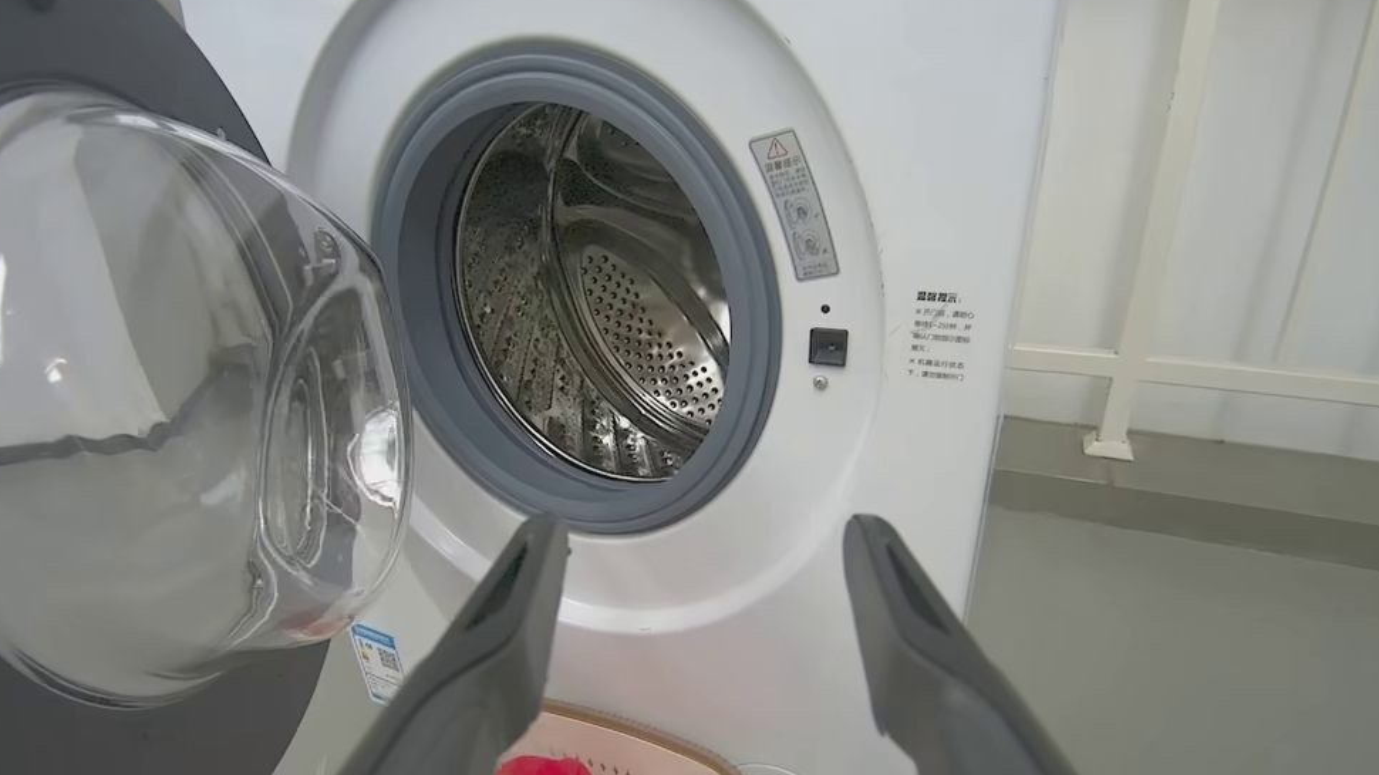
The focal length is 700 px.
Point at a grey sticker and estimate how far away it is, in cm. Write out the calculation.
Location: (781, 161)
Edge pixels: (771, 134), (822, 276)
Size in pixels = sqrt((822 - 771)^2 + (276 - 134)^2) = 151 px
True size: about 8.2 cm
Depth = focal length * true size / size in pixels = 700 * 8.2 / 151 = 38.0 cm
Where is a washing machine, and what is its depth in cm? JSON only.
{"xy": [661, 128], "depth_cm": 40.8}
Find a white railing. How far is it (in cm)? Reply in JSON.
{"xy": [1122, 363], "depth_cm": 114.7}
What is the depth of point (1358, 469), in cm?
112.7
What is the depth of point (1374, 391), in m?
1.037
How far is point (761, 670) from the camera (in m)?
0.517
